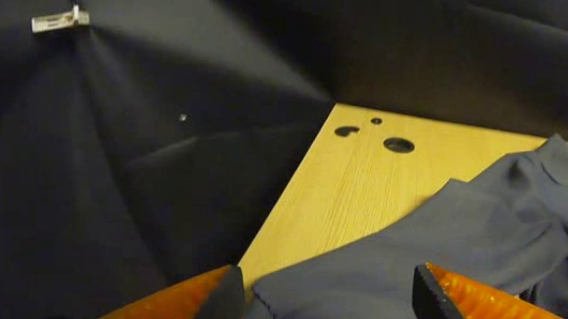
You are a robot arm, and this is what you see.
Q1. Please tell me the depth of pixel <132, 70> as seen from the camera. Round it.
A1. 51 cm

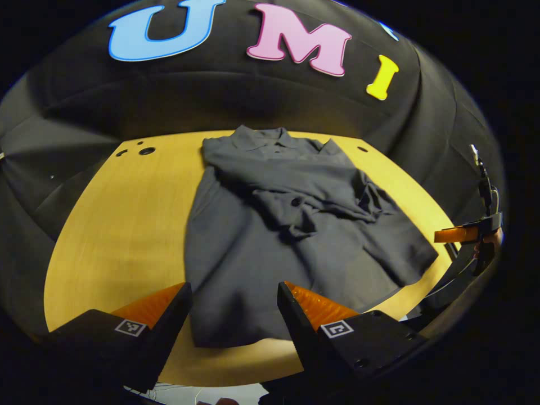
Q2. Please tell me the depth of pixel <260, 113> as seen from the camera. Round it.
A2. 54 cm

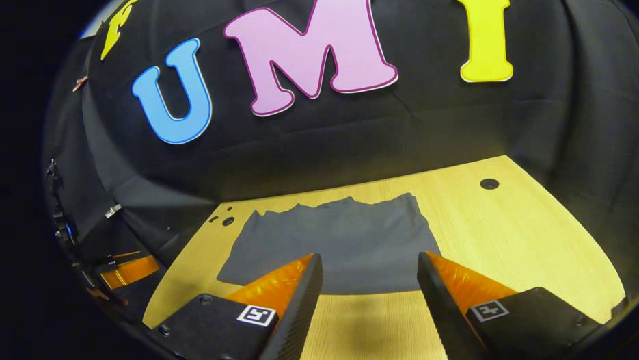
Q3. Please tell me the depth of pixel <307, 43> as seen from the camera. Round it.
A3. 38 cm

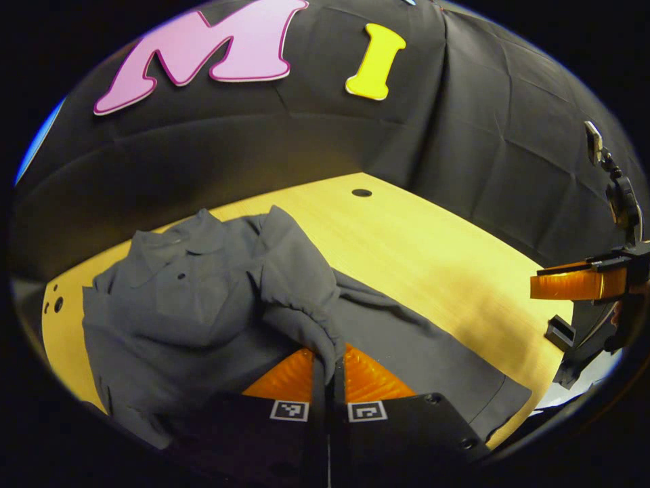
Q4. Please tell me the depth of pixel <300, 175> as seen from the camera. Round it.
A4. 51 cm

